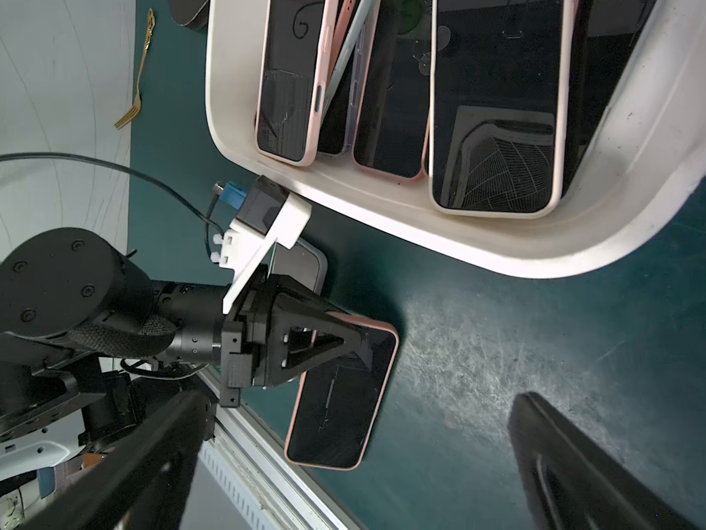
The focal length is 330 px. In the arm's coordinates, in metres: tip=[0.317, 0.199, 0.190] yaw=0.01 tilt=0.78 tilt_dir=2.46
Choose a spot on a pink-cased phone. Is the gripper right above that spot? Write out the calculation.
Pink-cased phone: pixel (321, 72)
Where the gripper would land: (503, 305)
Error right in the picture ≈ -0.118 m
Error up in the picture ≈ 0.164 m
Picture right, in the arm's axes = (cos(yaw), sin(yaw)) = (cos(0.01), sin(0.01)) = (1.000, 0.010)
Picture up, in the arm's axes = (-sin(yaw), cos(yaw)) = (-0.010, 1.000)
Move = error right × picture right + error up × picture up = -0.118 × (1.000, 0.010) + 0.164 × (-0.010, 1.000) = (-0.120, 0.163) m
Goal = tip + move = (0.317, 0.199) + (-0.120, 0.163) = (0.197, 0.362) m
Length of the move = √((-0.120)² + 0.163²) = 0.202 m
Lined up (within 0.02 m)? 0.202 ≥ 0.02, so no
